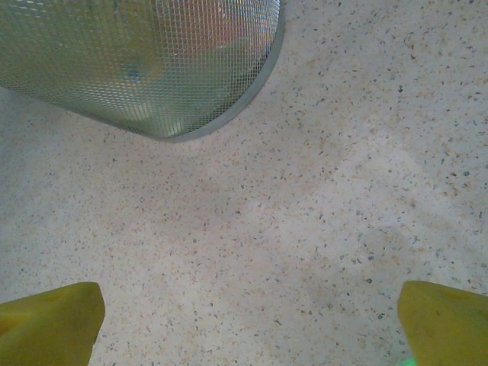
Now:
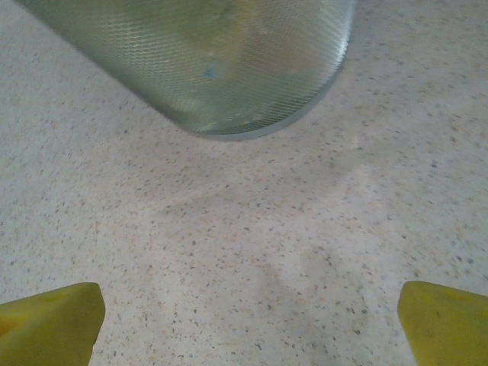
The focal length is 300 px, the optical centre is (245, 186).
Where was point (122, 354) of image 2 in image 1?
[159, 362]
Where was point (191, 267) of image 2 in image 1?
[198, 264]
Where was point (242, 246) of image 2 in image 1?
[238, 230]
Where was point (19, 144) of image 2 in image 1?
[34, 201]
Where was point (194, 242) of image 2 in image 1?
[194, 240]
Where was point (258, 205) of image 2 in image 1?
[242, 187]
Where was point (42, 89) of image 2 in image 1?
[40, 148]
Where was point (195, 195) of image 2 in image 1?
[185, 196]
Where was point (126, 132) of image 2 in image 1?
[114, 160]
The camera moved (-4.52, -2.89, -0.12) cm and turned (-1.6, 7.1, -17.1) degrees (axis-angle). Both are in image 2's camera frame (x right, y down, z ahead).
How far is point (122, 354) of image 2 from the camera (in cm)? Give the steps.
Match in image 1: (159, 362)
Lens distortion: small
Without the rotation = (159, 362) rotated by (1.6, -7.1, 17.1) degrees = (69, 321)
Disparity in x = 69 - 122 = -53 px
Pixels from centre = 69 - 245 = -176 px
Depth = (focal length * move right - pixels from centre * move ahead) / disparity = (300 * (-4.52) - (-176) * (-0.12)) / (-53) = (-1356 - 21.12) / (-53) = -1377.12 / (-53) = 26.0 cm
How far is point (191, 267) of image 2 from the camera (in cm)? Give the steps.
Match in image 1: (198, 264)
Lens distortion: small
Without the rotation = (198, 264) rotated by (1.6, -7.1, 17.1) degrees = (139, 234)
Disparity in x = 139 - 191 = -52 px
Pixels from centre = 139 - 245 = -106 px
Depth = (focal length * move right - pixels from centre * move ahead) / disparity = (300 * (-4.52) - (-106) * (-0.12)) / (-52) = (-1356 - 12.72) / (-52) = -1368.72 / (-52) = 26.3 cm
